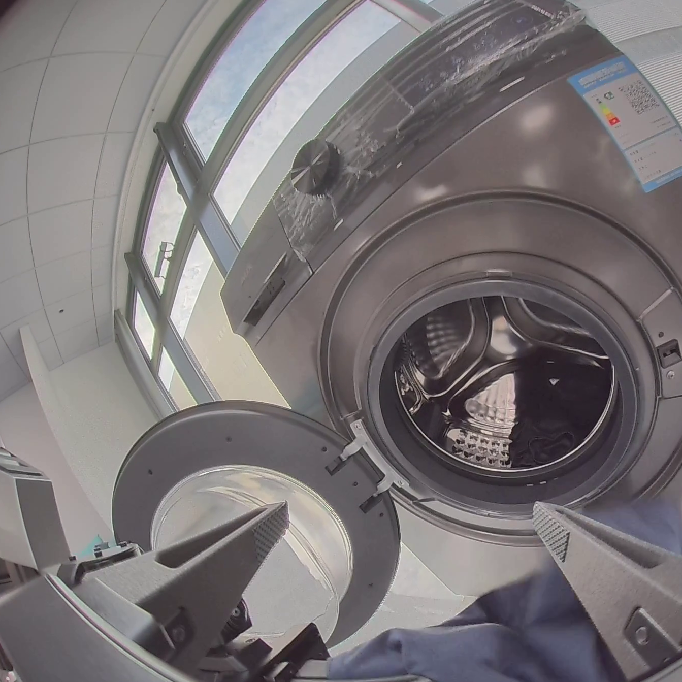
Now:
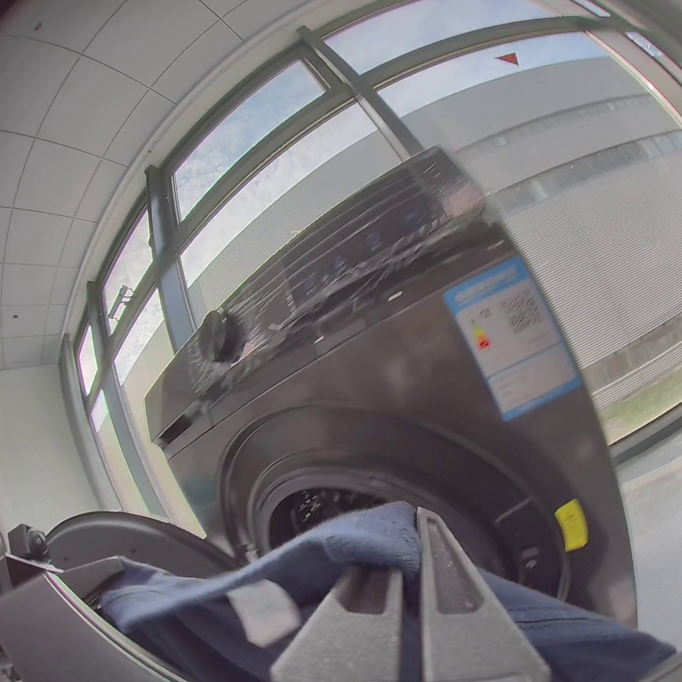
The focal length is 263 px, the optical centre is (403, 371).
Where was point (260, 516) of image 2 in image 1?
[371, 368]
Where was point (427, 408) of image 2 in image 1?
[570, 183]
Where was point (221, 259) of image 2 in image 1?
[258, 183]
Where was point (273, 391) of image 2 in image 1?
[391, 201]
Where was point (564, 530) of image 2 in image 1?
out of view
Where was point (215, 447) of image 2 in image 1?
[315, 298]
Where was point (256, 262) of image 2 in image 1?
hidden
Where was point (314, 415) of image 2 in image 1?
[441, 216]
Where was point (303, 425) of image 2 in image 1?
[428, 233]
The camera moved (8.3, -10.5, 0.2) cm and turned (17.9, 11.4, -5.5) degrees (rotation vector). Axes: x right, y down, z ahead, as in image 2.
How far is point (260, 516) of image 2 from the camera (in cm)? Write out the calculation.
Match in image 1: (371, 368)
Lens distortion: too large to triangulate
Depth ≈ 29.0 cm
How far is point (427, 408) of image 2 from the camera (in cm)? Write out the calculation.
Match in image 1: (570, 183)
Lens distortion: too large to triangulate
Depth ≈ 21.1 cm
